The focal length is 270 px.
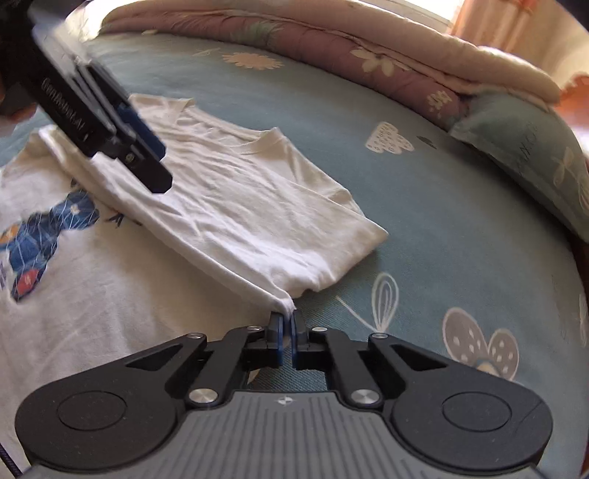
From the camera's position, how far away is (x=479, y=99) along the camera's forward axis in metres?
0.44

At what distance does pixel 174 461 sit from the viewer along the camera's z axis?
0.04 metres

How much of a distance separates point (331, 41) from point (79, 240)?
710mm

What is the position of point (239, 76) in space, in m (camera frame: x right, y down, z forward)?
(-0.091, -0.348, 0.451)

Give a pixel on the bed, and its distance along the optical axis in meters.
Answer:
(441, 228), 0.284 meters

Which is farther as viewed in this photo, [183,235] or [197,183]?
[197,183]

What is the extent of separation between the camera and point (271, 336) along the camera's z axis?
10.3cm

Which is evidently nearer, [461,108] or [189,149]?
[189,149]

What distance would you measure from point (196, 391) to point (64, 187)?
0.29 meters

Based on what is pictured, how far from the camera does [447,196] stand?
12.96 inches

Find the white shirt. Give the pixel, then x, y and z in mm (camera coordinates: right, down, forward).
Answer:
(242, 206), at (-35, -38, 217)

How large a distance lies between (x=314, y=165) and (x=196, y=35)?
0.81m

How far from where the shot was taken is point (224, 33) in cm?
62.9

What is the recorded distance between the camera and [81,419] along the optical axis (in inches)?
1.54

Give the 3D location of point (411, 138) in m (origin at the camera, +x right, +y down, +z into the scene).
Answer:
(0.222, -0.203, 0.419)

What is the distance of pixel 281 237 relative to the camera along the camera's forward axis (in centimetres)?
19.4

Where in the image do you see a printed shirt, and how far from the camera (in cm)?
(74, 265), 17.1 cm

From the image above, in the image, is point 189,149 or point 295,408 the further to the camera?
point 189,149

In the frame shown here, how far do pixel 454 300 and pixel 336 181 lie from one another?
0.581ft

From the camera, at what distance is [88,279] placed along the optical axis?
6.64 inches
